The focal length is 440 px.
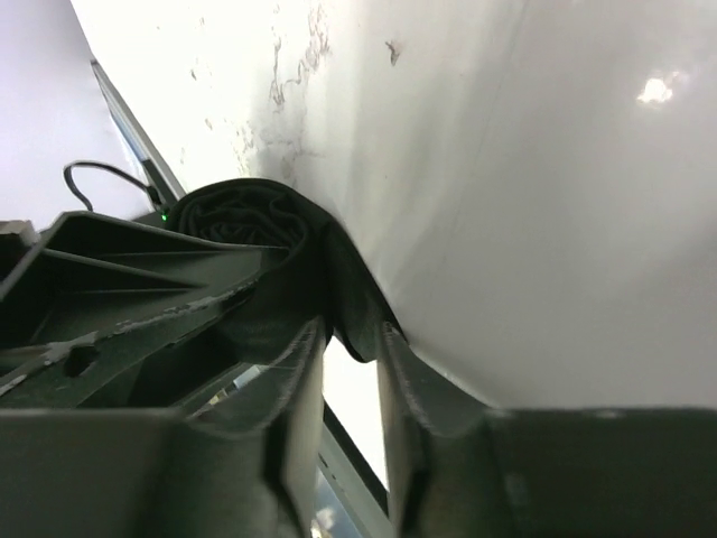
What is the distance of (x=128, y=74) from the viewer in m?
0.380

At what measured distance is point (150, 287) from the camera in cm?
14.4

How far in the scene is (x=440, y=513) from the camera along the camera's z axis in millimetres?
62

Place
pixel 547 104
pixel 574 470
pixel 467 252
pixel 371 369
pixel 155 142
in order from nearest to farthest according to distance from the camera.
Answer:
1. pixel 574 470
2. pixel 547 104
3. pixel 467 252
4. pixel 371 369
5. pixel 155 142

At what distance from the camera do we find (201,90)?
217 mm

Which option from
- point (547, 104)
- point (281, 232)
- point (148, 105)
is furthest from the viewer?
point (148, 105)

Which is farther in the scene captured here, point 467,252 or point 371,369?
point 371,369

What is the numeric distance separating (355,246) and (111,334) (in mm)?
76

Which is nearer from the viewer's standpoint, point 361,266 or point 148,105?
point 361,266

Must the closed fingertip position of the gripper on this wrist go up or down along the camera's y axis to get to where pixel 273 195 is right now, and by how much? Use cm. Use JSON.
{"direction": "up", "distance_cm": 5.0}

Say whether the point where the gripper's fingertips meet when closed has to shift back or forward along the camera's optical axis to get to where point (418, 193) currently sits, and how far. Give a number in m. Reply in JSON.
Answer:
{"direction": "back", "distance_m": 0.045}

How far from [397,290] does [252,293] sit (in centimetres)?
5.1

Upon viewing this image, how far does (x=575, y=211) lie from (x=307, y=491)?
91 millimetres

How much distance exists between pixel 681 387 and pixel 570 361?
0.065 feet

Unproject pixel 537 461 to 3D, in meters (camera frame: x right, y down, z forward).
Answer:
(0.013, 0.014, 0.032)

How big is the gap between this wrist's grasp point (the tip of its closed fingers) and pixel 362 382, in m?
0.065

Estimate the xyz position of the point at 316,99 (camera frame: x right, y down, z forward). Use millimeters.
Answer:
(-11, -49, 125)

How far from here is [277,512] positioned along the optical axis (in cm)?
6.9

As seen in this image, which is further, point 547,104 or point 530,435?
point 547,104

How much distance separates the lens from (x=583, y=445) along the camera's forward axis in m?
0.032

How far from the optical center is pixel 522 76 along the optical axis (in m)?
0.068

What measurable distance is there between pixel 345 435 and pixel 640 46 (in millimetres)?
275

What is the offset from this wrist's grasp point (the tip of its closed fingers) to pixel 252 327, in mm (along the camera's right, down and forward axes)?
(-36, 0, 9)

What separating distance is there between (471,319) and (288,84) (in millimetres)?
90

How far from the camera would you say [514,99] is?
0.071 m

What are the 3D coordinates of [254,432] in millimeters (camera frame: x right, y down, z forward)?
(-14, 23, 61)

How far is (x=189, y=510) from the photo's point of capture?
0.141 ft
